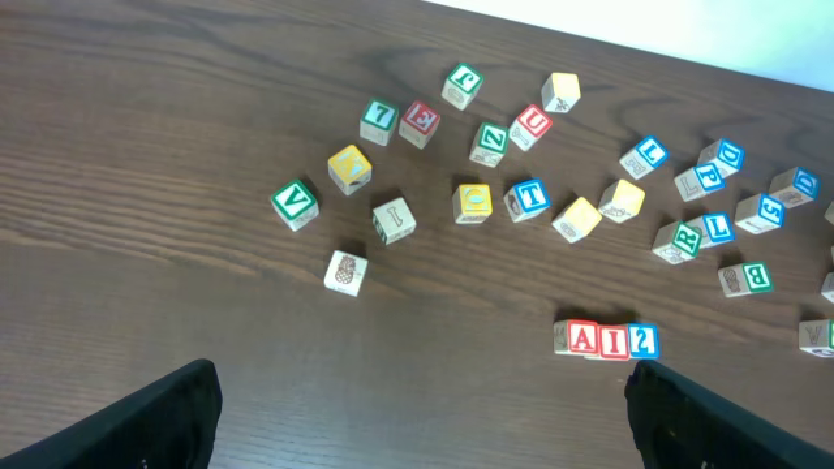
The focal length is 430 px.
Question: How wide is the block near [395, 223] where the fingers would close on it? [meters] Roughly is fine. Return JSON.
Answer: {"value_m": 0.03}

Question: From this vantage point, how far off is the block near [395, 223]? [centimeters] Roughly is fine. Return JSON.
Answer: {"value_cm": 38}

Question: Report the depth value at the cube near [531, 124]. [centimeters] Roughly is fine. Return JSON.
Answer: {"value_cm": 44}

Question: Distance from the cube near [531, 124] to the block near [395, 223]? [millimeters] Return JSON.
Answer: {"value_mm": 179}

